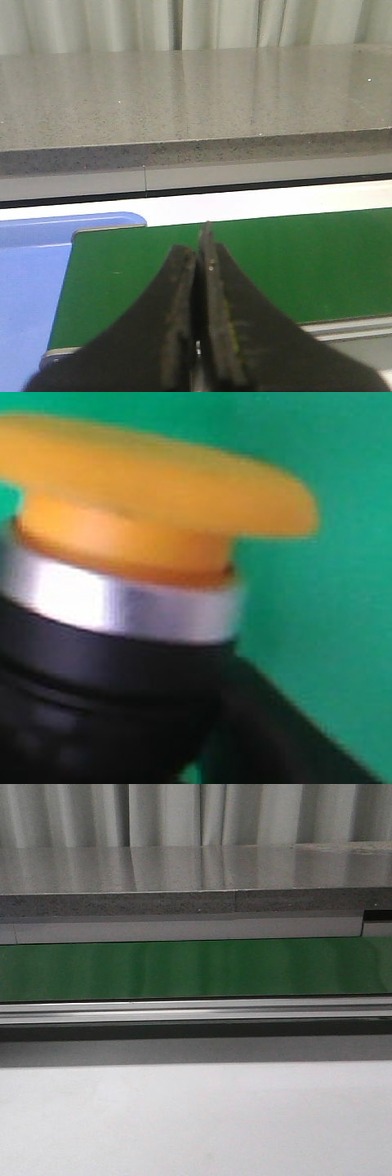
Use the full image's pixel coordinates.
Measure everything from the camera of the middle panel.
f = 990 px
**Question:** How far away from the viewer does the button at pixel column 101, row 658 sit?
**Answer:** 9.9cm

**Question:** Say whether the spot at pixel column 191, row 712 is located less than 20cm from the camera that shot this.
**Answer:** Yes

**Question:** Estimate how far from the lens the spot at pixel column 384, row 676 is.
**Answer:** 20.9cm

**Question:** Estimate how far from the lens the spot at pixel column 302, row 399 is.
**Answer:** 20.0cm

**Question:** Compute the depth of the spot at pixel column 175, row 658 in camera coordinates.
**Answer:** 10.2cm

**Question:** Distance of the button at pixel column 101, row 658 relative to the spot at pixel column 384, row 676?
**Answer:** 12.0cm

